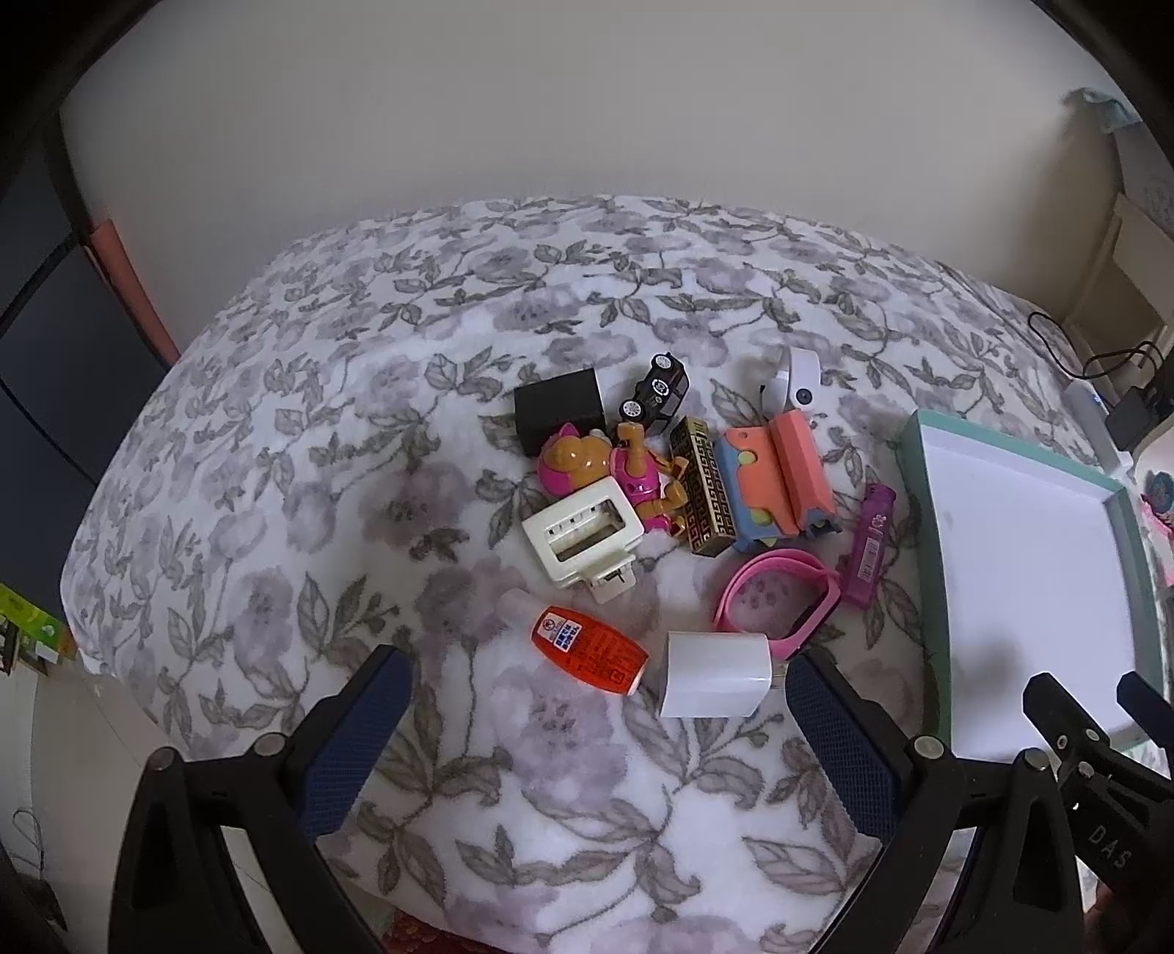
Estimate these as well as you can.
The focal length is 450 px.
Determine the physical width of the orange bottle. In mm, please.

26

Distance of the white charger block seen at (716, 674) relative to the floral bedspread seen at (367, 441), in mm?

264

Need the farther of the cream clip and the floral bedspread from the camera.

floral bedspread

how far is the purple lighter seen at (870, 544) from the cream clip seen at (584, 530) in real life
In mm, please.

154

